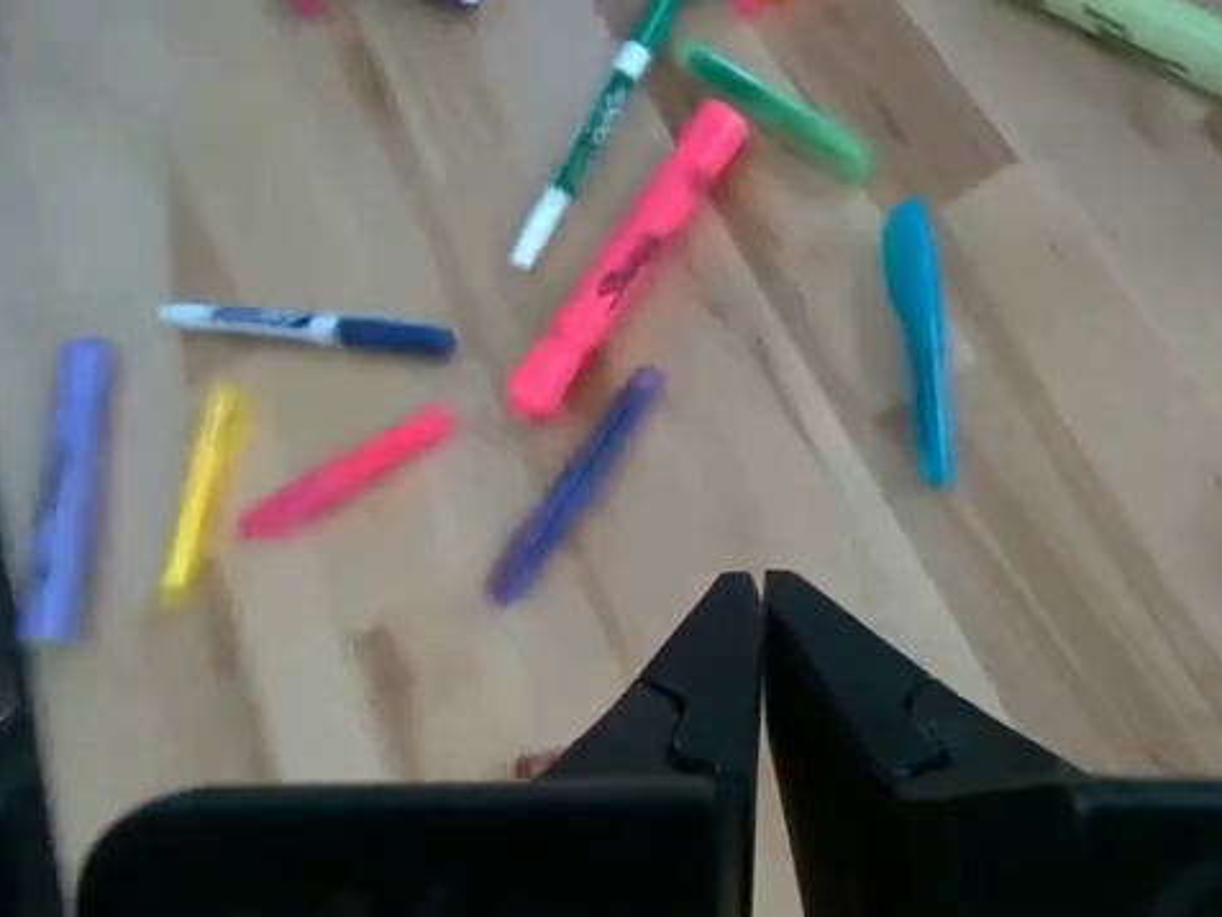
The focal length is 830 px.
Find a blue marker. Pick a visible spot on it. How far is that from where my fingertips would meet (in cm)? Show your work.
Where the fingertips would meet: at (768, 604), depth ≈ 10.9 cm
Blue marker: at (908, 239), depth ≈ 25.2 cm
Ahead = object depth − fingertip depth = 25.2 − 10.9 = 14.3 cm
Right of the fingertips ≈ 5.6 cm
Down from the fingertips ≈ -8.6 cm
Straight-line distance = √(ahead² + right² + down²) = √(14.3² + 5.6² + (-8.6)²) = 17.6 cm
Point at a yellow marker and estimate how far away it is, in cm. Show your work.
Position in the image: (219, 439)
Edge pixels: (172, 605), (232, 387)
Size in the image = √((232 − 172)² + (605 − 387)²) = 226 px
Physical size ≈ 8.4 cm
Distance from the camera = focal length × physical size ÷ size in the image = 830 × 8.4 ÷ 226 = 30.8 cm
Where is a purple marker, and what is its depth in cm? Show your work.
Position in the image: (75, 439)
Edge pixels: (48, 644), (92, 340)
Size in the image = √((92 − 48)² + (644 − 340)²) = 307 px
Physical size ≈ 12.1 cm
Distance from the camera = focal length × physical size ÷ size in the image = 830 × 12.1 ÷ 307 = 32.7 cm
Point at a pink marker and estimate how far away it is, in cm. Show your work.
Position in the image: (713, 137)
Edge pixels: (519, 413), (732, 108)
Size in the image = √((732 − 519)² + (413 − 108)²) = 372 px
Physical size ≈ 12.1 cm
Distance from the camera = focal length × physical size ÷ size in the image = 830 × 12.1 ÷ 372 = 27.0 cm
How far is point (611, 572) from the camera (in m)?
0.261
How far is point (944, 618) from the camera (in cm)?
23.1
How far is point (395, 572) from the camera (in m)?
0.283
